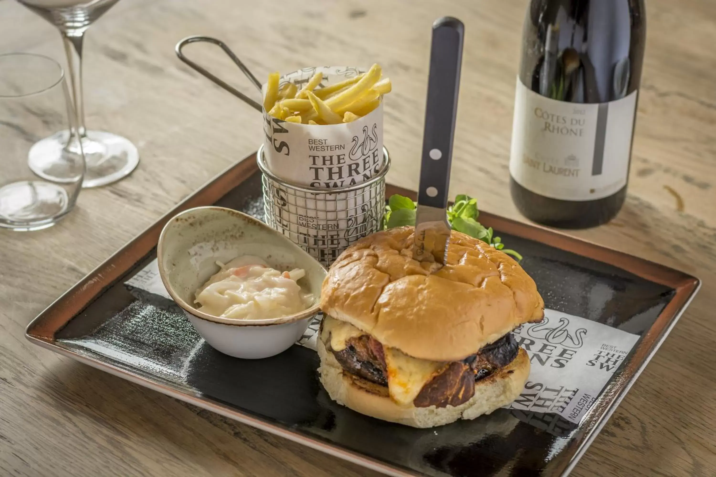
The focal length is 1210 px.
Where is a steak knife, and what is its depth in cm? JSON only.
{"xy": [439, 141], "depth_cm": 63.9}
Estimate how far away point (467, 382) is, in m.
0.645
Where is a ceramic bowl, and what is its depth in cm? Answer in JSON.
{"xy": [224, 245], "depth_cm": 75.1}
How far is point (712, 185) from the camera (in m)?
0.922
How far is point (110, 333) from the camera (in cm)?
72.9
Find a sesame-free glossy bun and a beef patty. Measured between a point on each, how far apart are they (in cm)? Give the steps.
Sesame-free glossy bun: at (428, 295), depth ≈ 64.4 cm
Beef patty: at (442, 381), depth ≈ 64.1 cm
Difference in the image plane ≈ 4.6 cm
Depth difference = 64.4 − 64.1 = 0.3 cm
Straight-line distance = √(difference in the image plane² + depth difference²) = √(4.6² + 0.3²) = 4.6 cm
